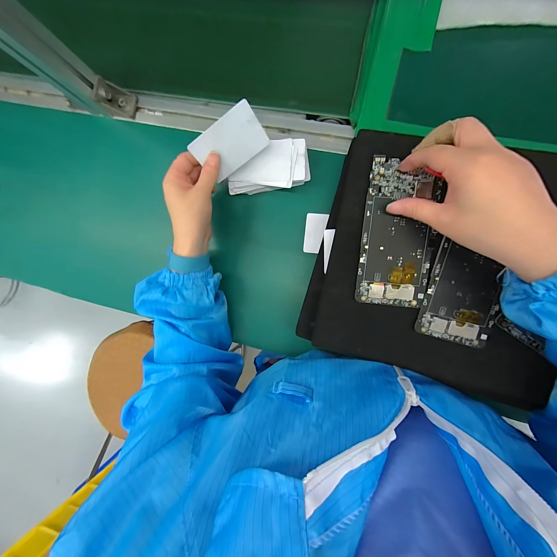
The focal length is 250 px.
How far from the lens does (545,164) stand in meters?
0.253

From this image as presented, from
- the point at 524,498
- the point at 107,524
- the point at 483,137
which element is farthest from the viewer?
the point at 483,137

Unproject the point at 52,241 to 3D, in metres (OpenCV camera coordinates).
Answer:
(-0.639, -0.104, 0.695)

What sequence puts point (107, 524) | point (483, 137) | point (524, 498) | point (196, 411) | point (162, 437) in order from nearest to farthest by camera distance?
1. point (524, 498)
2. point (107, 524)
3. point (483, 137)
4. point (162, 437)
5. point (196, 411)

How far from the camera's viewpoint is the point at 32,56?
0.956 ft

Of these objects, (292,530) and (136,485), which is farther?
(136,485)

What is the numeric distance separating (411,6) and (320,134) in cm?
18.0

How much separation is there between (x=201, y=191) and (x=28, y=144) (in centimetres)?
73.8

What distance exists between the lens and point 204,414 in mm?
257

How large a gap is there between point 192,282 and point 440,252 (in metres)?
0.281

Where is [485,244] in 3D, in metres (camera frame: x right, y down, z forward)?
(0.163, -0.027, 0.194)

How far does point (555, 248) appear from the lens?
0.567 feet

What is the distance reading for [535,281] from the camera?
18.0 centimetres

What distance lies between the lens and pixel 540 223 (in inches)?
6.98

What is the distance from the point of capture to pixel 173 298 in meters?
0.288

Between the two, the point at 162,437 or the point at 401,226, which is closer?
the point at 162,437

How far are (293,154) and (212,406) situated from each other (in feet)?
1.058

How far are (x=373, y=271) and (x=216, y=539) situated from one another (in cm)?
25.2

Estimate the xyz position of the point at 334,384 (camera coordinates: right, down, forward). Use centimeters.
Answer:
(5.8, 10.9, 25.5)

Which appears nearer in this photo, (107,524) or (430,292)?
(107,524)

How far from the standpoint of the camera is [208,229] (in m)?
0.305

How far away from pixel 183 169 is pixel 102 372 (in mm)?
668

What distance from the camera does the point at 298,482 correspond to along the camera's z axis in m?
0.151
